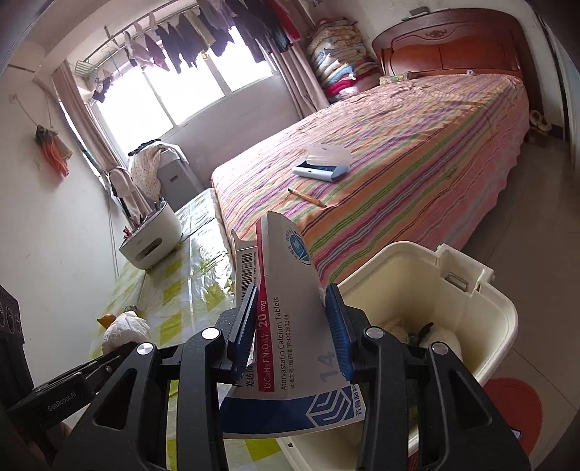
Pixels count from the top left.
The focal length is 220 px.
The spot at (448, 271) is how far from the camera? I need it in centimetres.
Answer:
About 18.3 cm
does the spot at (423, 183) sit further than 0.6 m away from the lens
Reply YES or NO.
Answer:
NO
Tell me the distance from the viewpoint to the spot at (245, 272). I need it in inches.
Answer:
About 5.5 in
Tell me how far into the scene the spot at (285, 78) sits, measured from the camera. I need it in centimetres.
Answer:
About 229.6 cm
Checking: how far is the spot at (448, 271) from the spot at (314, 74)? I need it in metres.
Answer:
About 2.974 m
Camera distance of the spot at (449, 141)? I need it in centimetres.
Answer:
About 40.9 cm
